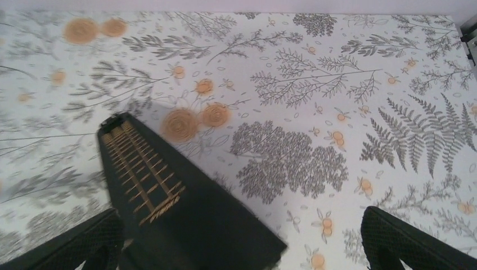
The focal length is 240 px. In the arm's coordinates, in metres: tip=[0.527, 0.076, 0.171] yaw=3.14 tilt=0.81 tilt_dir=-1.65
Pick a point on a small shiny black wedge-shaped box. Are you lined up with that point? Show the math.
Small shiny black wedge-shaped box: at (194, 230)
Spot straight below the gripper: (239, 224)
Gap right in the picture ≈ -0.027 m
Gap up in the picture ≈ -0.004 m
Picture right, in the arm's axes = (cos(yaw), sin(yaw)) = (cos(3.14), sin(3.14)) = (-1.000, 0.002)
Picture up, in the arm's axes = (-sin(yaw), cos(yaw)) = (-0.002, -1.000)
Move = gap right · picture right + gap up · picture up = -0.027 · (-1.000, 0.002) + (-0.004) · (-0.002, -1.000) = (0.027, 0.004) m
New position = tip + move = (0.527, 0.076) + (0.027, 0.004) = (0.554, 0.080) m
Distance to move = √(0.027² + 0.004²) = 0.027 m
Lined up (within 0.02 m)? 0.027 ≥ 0.02, so no
